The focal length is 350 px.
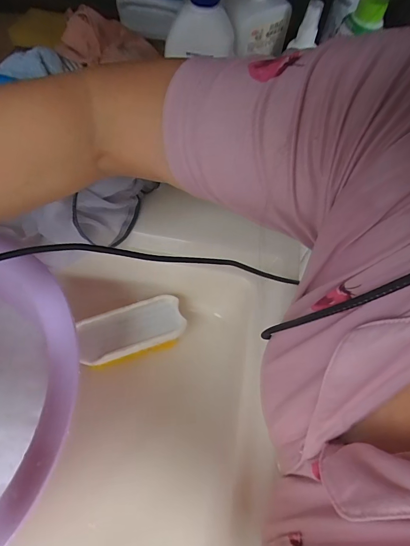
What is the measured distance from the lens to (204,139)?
202 mm

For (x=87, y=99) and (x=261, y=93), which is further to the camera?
(x=87, y=99)

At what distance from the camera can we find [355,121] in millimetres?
169

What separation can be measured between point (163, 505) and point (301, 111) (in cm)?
37.7

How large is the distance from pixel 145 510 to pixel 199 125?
36.5 cm

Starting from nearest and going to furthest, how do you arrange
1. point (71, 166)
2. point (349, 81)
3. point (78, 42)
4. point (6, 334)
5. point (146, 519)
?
point (349, 81) < point (71, 166) < point (146, 519) < point (6, 334) < point (78, 42)

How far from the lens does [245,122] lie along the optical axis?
194 millimetres

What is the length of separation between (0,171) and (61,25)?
45.0 centimetres

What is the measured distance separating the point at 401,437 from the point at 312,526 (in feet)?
0.256

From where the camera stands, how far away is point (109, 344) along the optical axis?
403 millimetres

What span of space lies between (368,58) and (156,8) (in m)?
0.486

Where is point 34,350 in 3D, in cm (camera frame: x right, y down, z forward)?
(-19.1, 8.7, 39.0)

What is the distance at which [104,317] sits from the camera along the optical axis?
42.0 cm

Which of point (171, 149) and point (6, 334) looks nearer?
point (171, 149)

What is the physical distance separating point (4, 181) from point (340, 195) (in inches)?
8.04

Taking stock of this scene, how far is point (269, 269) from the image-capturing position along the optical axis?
0.411m

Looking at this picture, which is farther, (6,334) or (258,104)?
(6,334)

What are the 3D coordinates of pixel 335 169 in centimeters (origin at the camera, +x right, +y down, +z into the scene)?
(6.8, -5.4, 18.3)

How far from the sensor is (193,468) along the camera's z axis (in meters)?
0.377

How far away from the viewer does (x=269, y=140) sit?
189 millimetres

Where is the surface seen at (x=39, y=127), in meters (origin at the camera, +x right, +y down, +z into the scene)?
(-0.100, -0.088, 0.212)

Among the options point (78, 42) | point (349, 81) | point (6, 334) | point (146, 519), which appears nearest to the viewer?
point (349, 81)

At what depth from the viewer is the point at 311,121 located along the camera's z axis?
0.178 meters
